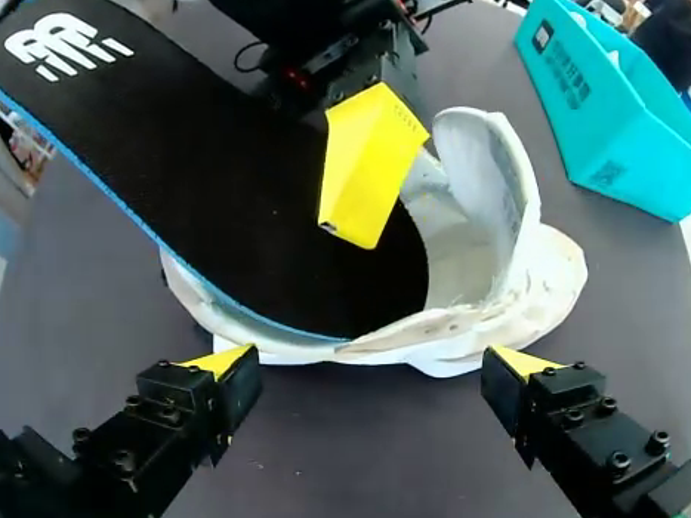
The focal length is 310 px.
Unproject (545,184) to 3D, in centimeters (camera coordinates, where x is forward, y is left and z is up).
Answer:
(28.9, -22.2, 8.1)

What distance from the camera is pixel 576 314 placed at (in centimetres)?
23.5

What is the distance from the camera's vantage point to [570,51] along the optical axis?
265 mm

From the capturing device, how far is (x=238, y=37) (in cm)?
34.0

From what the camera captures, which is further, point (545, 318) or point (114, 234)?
point (114, 234)

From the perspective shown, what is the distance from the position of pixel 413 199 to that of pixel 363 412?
14.5 centimetres

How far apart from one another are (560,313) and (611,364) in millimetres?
142

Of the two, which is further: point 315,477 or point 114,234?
point 114,234

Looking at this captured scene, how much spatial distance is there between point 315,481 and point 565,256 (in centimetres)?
23.6

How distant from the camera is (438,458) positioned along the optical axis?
0.187 metres

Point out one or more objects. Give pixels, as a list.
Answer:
- black insole (173, 156)
- white shoe (514, 271)

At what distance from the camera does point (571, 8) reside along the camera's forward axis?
12.18 inches

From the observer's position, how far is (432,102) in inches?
12.42

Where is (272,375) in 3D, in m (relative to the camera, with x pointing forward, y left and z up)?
(0.202, 0.051, -0.080)

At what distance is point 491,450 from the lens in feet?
0.620

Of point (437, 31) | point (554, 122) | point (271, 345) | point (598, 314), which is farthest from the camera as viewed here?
point (437, 31)

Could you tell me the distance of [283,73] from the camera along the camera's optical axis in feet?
0.416

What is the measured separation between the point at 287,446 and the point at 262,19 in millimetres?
249
